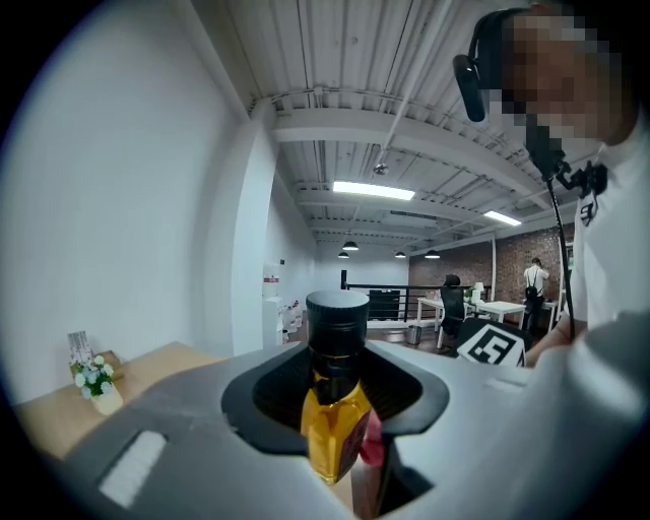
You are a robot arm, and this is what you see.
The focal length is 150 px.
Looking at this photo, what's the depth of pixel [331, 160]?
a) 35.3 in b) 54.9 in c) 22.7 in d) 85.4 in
d
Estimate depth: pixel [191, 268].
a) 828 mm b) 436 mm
a
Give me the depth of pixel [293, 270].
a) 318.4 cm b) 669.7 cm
a
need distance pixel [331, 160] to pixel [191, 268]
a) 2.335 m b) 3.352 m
a
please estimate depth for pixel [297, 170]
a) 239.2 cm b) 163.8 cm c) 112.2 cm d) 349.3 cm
a
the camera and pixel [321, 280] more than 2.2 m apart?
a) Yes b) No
a
